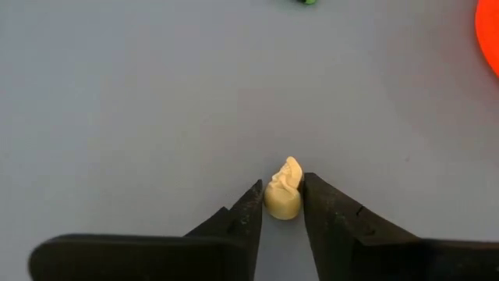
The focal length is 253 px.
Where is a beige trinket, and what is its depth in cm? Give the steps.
Pixel: (284, 193)
Edges: (281, 220), (285, 162)
Span in the image = √((285 − 281)² + (220 − 162)²) = 58 px
Real span ≈ 2.3 cm
Depth = focal length × real span / span in the image = 253 × 2.3 / 58 = 10.0 cm
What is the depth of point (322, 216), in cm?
7.9
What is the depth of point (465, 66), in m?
0.126
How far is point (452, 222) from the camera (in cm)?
10.7
